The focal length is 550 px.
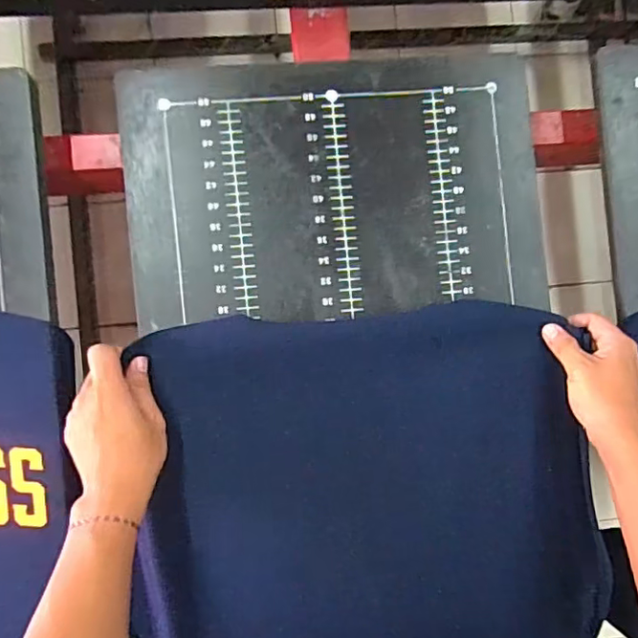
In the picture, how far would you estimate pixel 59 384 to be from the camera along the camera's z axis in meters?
0.548

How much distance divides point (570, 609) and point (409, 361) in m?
0.291

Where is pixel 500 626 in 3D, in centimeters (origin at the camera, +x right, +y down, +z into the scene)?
(18.2, 30.6, 49.1)

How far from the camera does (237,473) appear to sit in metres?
0.520

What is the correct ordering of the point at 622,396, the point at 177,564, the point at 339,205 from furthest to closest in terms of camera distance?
the point at 339,205
the point at 177,564
the point at 622,396

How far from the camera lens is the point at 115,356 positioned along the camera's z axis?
48.0 cm

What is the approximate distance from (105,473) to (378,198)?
35.2 centimetres

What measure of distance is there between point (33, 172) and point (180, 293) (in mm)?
176

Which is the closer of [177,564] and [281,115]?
[177,564]

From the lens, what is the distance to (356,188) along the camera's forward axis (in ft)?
1.875

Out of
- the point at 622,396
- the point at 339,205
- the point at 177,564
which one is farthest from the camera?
the point at 339,205

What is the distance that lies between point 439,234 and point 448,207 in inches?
1.14

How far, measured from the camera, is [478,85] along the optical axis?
1.926 ft

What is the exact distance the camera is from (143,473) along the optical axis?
458 millimetres

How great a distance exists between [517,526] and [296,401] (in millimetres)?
254

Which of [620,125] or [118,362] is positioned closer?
[118,362]

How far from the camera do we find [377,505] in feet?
1.749

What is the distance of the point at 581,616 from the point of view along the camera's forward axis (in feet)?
1.562

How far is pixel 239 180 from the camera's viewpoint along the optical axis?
573 millimetres

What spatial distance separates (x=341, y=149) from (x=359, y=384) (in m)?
0.230

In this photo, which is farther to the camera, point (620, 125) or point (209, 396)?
point (620, 125)

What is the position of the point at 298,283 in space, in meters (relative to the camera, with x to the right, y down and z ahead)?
(-0.015, -0.028, 0.550)

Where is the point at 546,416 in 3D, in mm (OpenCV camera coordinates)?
(225, 98, 512)
